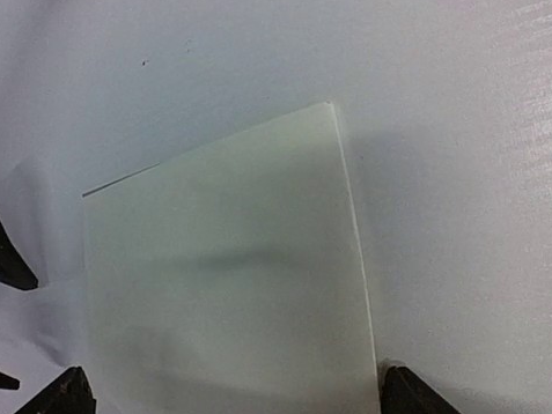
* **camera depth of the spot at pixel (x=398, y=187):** 9.5 cm
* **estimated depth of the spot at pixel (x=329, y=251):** 10.6 cm
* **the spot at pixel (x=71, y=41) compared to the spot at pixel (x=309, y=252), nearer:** the spot at pixel (x=309, y=252)
